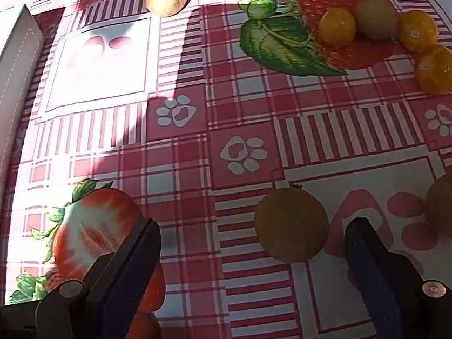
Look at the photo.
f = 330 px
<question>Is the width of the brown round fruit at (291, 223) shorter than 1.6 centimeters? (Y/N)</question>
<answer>N</answer>
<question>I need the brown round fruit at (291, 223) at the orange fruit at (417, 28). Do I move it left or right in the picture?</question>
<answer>Right</answer>
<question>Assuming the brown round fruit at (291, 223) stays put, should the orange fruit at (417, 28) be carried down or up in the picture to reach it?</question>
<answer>Down</answer>
